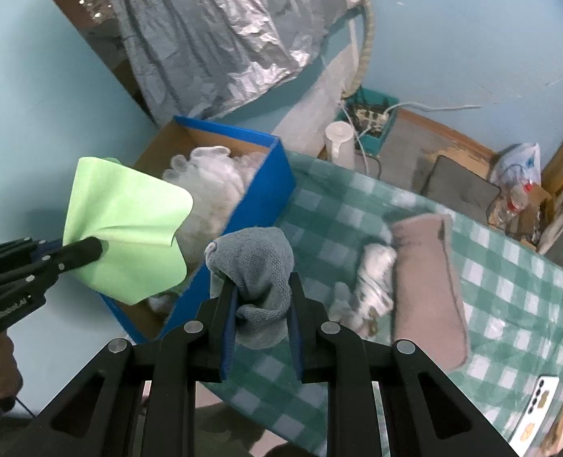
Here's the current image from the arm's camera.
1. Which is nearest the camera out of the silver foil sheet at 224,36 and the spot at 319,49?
the silver foil sheet at 224,36
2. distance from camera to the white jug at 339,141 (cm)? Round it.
96 cm
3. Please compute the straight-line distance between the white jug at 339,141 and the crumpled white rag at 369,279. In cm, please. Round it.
81 cm
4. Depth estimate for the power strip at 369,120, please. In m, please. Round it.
1.15 m
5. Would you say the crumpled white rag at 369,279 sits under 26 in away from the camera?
yes
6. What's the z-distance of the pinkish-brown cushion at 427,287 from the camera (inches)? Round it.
10 in
